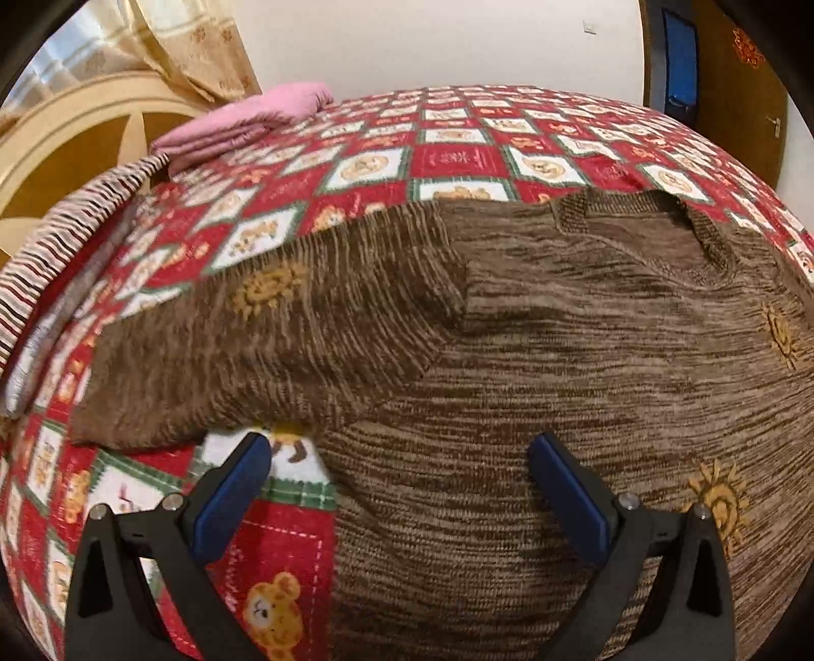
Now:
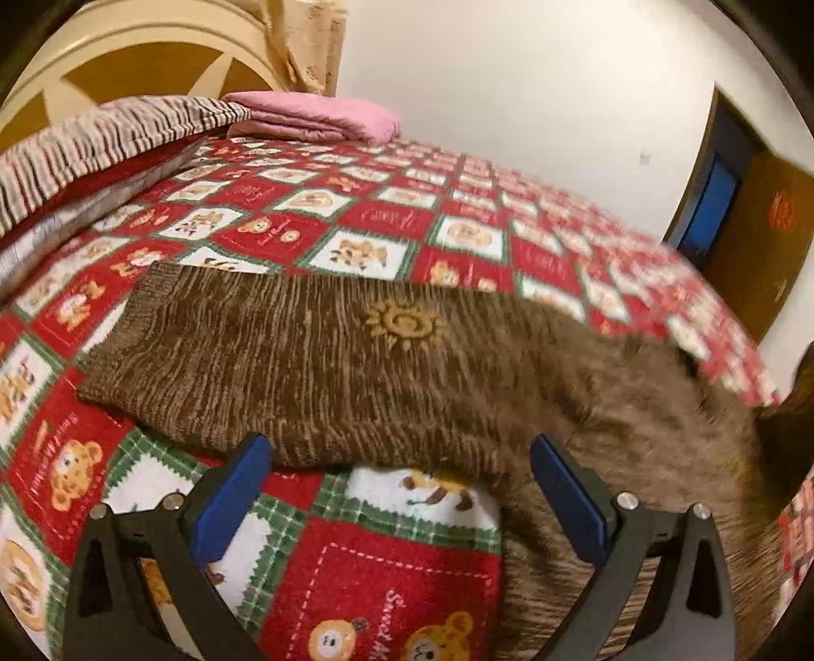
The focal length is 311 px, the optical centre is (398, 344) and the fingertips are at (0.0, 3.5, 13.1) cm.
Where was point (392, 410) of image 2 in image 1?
[234, 376]
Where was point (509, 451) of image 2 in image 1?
[343, 388]
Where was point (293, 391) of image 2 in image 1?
[177, 385]
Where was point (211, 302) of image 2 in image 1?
[135, 339]
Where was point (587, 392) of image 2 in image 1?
[460, 284]
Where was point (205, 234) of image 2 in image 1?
[142, 282]
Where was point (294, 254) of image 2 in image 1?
[202, 266]
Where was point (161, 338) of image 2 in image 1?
[109, 381]
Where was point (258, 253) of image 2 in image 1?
[175, 279]
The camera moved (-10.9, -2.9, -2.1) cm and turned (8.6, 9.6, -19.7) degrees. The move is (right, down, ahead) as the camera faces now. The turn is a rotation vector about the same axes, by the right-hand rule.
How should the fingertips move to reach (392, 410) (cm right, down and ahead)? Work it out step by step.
Same point in image 1: (234, 376)
Lens distortion: too large to triangulate
Estimated depth ~ 15.1 cm
Right of the camera = (x - centre x) * depth / focal length = (392 - 398) * 15.1 / 311 = -0.3 cm
Down from the camera = (y - centre y) * depth / focal length = (410 - 344) * 15.1 / 311 = 3.2 cm
Offset = (right, down, depth) - fingertips = (-0.3, 3.2, 15.1) - (0.0, 3.5, 13.1) = (-0.3, -0.3, 2.0) cm
If I closed now, would that point be between the fingertips? no
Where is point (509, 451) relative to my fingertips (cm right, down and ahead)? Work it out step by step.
Same point in image 1: (343, 388)
Lens distortion: small
Without the rotation = (343, 388) rotated by (-8.6, -9.6, 19.7) degrees = (264, 407)
Shift in x = 264 - 509 = -245 px
Pixels from centre = 264 - 398 = -134 px
Depth = (focal length * move right - pixels from centre * move ahead) / shift = (311 * (-10.9) - (-134) * (-2.1)) / (-245) = (-3389.9 - 281.4) / (-245) = -3671.3 / (-245) = 15.0 cm
Right of the camera ~ 5.8 cm
Down from the camera ~ 5.6 cm
Offset = (right, down, depth) - fingertips = (5.8, 5.6, 15.0) - (0.0, 3.5, 13.1) = (5.8, 2.1, 1.9) cm
If I closed now, would that point be between the fingertips? no
